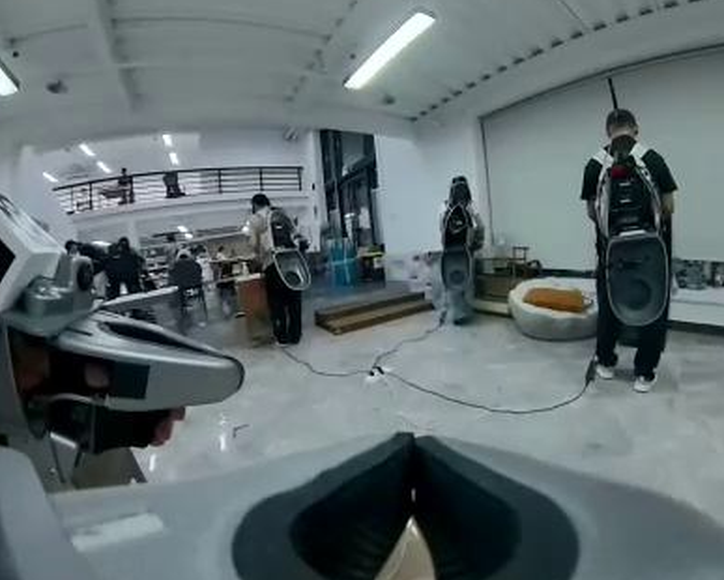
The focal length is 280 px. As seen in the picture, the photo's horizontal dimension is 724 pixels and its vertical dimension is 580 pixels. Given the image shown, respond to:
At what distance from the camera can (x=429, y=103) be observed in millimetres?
3792

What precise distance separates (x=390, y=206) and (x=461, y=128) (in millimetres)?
2230

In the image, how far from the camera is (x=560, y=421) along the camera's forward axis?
1140mm

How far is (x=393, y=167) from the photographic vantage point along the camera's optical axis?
5.25 meters

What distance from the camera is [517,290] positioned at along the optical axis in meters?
2.71

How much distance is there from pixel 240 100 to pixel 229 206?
625.1 cm

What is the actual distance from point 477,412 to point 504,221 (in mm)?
3048

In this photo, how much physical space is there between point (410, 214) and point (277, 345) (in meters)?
3.30

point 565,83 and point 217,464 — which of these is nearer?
point 217,464

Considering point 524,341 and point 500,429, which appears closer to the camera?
point 500,429

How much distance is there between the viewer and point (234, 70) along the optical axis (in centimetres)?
258.1

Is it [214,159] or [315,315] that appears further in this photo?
[214,159]

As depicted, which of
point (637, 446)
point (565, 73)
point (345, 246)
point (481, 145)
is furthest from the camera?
point (345, 246)

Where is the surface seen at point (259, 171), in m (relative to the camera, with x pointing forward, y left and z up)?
(8.895, 3.491, 3.916)

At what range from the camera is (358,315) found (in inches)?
152.01

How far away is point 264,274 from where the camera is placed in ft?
10.40

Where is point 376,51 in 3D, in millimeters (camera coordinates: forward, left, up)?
(2071, -57, 2125)

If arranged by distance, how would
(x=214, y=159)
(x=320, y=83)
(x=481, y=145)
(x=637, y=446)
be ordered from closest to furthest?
(x=637, y=446) → (x=320, y=83) → (x=481, y=145) → (x=214, y=159)

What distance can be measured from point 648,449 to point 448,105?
15.258ft

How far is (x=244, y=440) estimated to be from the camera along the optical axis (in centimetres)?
151.6

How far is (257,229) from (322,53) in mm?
2024

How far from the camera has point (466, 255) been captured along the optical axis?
2.99 meters

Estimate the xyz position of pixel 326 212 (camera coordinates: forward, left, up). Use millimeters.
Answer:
(9028, 1185, 2521)
